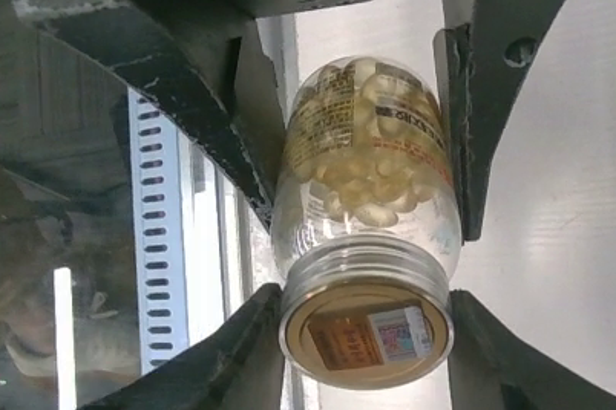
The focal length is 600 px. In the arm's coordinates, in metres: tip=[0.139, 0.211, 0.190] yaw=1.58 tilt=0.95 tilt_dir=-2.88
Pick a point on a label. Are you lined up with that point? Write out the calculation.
Label: pixel (353, 340)
Where the gripper would land if lowered straight down: (368, 301)
Offset right in the image ≈ 0.002 m
Offset up in the image ≈ -0.007 m
Image right, in the arm's axes = (cos(yaw), sin(yaw)) = (cos(1.58), sin(1.58)) = (-0.009, 1.000)
Image up, in the arm's axes = (-sin(yaw), cos(yaw)) = (-1.000, -0.009)
Move = offset right × image right + offset up × image up = 0.002 × (-0.009, 1.000) + (-0.007) × (-1.000, -0.009) = (0.007, 0.002) m
New position = tip + move = (0.139, 0.211) + (0.007, 0.002) = (0.146, 0.213) m
Length of the move = √(0.007² + 0.002²) = 0.007 m
Lined up (within 0.02 m)? 0.007 < 0.02, so yes
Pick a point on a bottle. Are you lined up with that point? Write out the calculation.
Bottle: pixel (366, 225)
Where the gripper would land if lowered straight down: (368, 301)
Offset right in the image ≈ 0.004 m
Offset up in the image ≈ 0.019 m
Image right, in the arm's axes = (cos(yaw), sin(yaw)) = (cos(1.58), sin(1.58)) = (-0.009, 1.000)
Image up, in the arm's axes = (-sin(yaw), cos(yaw)) = (-1.000, -0.009)
Move = offset right × image right + offset up × image up = 0.004 × (-0.009, 1.000) + 0.019 × (-1.000, -0.009) = (-0.019, 0.004) m
New position = tip + move = (0.139, 0.211) + (-0.019, 0.004) = (0.120, 0.215) m
Length of the move = √((-0.019)² + 0.004²) = 0.019 m
Lined up (within 0.02 m)? 0.019 < 0.02, so yes
